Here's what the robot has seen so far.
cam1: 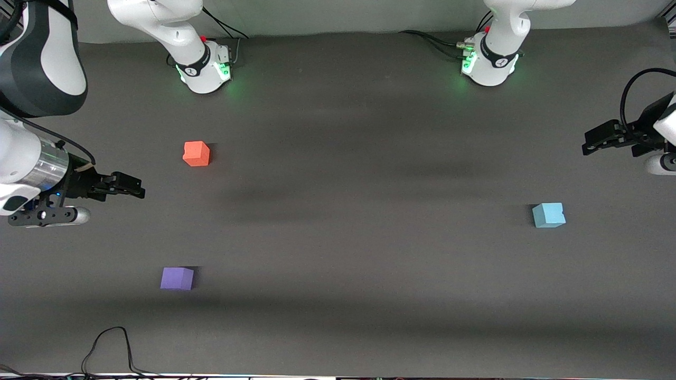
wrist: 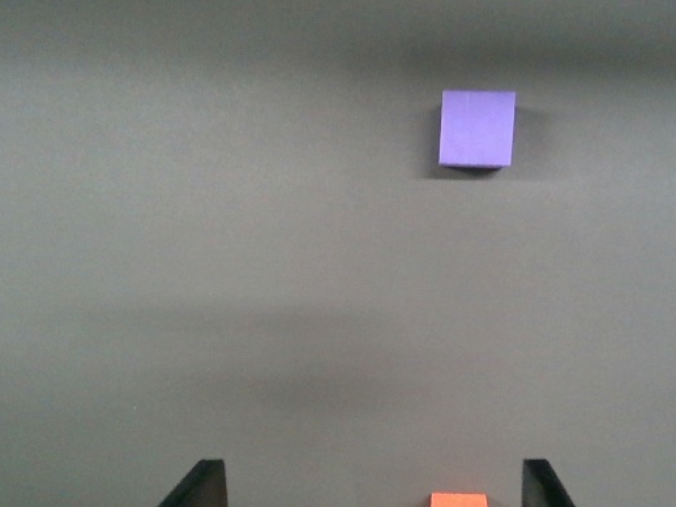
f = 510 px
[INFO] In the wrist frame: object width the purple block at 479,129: 6.1 cm
